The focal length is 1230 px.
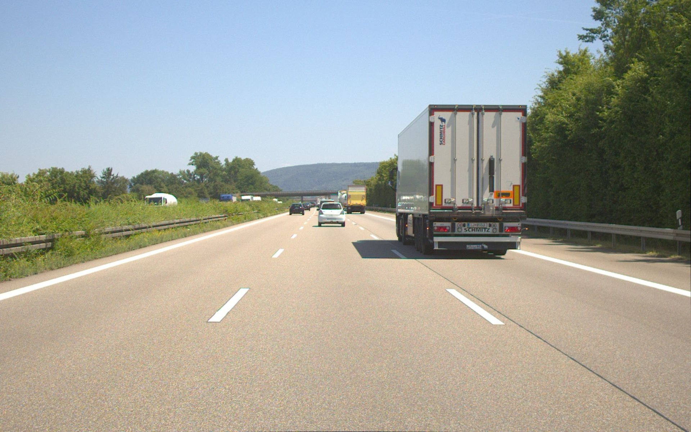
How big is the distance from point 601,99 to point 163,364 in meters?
44.7

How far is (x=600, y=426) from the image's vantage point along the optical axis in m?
8.44

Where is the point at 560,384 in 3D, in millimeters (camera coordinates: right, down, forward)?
(1812, 1431, 10292)

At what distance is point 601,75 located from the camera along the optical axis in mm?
54525

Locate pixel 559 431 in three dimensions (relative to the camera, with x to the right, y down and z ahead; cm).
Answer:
(144, 146, 823)

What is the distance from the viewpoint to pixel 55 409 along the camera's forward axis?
8974mm

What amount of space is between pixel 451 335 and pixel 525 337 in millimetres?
828

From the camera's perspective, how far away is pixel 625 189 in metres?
51.4

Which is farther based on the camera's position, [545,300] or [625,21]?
[625,21]

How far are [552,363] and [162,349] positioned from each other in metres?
3.92

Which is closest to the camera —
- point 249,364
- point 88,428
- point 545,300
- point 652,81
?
point 88,428

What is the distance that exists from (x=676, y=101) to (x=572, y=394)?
114 ft

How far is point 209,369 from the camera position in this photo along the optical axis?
11.0 metres

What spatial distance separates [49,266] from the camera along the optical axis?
25605 millimetres

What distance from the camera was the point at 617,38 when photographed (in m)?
51.9

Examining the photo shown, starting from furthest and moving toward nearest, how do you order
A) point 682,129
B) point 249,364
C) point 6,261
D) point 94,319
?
point 682,129
point 6,261
point 94,319
point 249,364

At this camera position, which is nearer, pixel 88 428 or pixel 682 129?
pixel 88 428

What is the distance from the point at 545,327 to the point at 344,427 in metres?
7.15

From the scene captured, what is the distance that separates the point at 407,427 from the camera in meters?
8.52

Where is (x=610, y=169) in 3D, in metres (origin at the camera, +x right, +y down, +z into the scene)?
(11.60, -1.85, 53.58)

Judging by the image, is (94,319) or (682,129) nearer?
(94,319)

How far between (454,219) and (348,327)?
752 inches

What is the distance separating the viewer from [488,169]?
1235 inches
